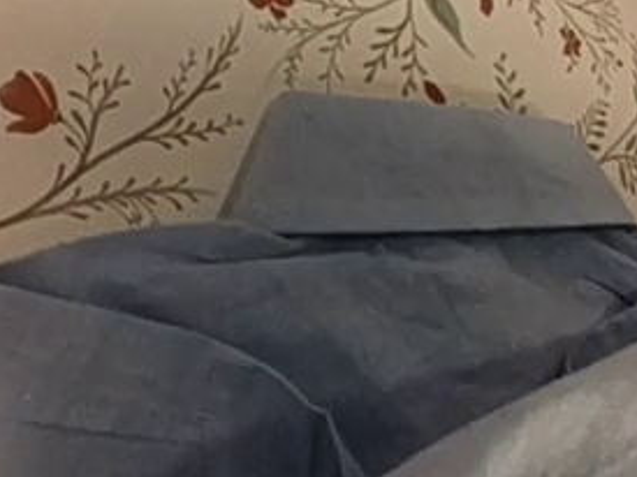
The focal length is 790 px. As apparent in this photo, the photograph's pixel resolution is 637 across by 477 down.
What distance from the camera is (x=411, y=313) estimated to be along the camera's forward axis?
0.214 metres

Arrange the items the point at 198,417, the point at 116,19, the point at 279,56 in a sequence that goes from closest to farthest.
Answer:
the point at 198,417, the point at 116,19, the point at 279,56

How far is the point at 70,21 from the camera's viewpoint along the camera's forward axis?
0.624 ft

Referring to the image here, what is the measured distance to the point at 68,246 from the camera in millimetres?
178

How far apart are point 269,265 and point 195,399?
40 millimetres

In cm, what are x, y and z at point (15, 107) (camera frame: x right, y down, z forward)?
(-7.3, -3.0, 17.9)

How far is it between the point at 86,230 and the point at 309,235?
2.29 inches

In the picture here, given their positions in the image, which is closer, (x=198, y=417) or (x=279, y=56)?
(x=198, y=417)

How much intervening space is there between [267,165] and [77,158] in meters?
0.052

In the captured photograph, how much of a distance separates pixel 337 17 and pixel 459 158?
0.058 m

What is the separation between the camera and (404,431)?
0.200 m

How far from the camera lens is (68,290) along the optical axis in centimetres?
17.0

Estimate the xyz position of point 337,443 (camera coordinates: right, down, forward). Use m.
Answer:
(0.004, 0.050, 0.189)

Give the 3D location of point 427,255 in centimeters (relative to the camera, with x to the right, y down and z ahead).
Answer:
(3.1, 0.5, 22.3)

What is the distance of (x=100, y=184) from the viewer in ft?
0.618

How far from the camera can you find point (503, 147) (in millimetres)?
254

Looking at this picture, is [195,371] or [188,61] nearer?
[195,371]

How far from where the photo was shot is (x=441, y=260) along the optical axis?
22.6cm

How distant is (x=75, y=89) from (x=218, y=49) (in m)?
0.044

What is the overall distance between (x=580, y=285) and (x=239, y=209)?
11.9 cm

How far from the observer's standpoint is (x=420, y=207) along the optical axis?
0.227 meters

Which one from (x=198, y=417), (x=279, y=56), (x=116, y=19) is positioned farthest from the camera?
(x=279, y=56)
